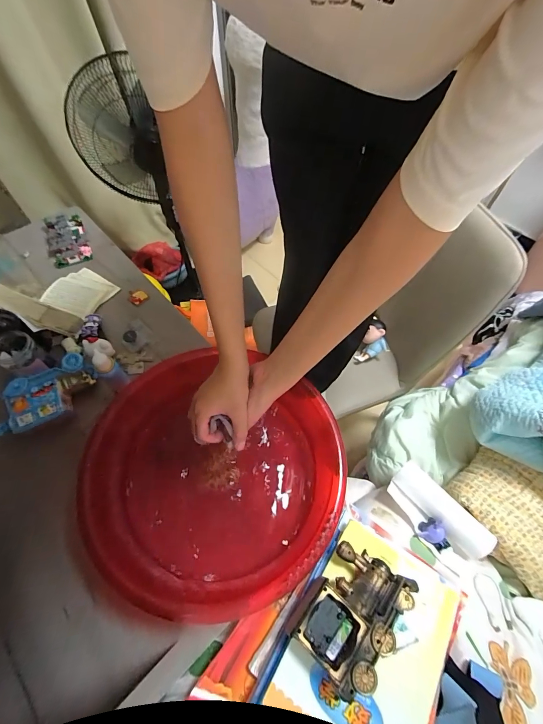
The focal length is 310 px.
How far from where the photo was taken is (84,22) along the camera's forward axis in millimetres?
1033

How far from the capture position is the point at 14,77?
977mm

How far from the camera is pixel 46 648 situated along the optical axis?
40.4 centimetres

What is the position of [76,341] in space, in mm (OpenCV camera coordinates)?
(-394, -41, 632)

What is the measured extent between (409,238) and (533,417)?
450mm

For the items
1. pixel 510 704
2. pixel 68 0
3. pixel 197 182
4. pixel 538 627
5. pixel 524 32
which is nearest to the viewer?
pixel 524 32

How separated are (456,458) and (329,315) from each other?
0.558 meters

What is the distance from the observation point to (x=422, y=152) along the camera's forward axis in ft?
0.705

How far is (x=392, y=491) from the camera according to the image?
594 mm

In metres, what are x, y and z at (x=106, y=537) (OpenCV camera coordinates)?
(-0.203, 0.217, 0.386)

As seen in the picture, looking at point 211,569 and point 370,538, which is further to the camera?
point 370,538

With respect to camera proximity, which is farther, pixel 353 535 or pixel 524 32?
pixel 353 535

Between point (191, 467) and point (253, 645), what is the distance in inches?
10.54

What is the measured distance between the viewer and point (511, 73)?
0.520 ft

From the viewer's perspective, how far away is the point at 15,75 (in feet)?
3.201

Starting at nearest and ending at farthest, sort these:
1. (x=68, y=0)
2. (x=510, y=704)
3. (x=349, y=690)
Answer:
(x=349, y=690)
(x=510, y=704)
(x=68, y=0)

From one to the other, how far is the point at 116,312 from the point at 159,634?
577 millimetres

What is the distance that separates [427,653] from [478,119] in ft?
2.006

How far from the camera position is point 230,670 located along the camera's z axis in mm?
438

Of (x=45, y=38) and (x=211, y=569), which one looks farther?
(x=45, y=38)

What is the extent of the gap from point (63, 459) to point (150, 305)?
0.350m

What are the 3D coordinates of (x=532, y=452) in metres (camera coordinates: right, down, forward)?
(0.471, 0.163, 0.565)

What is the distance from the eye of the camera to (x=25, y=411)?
508mm
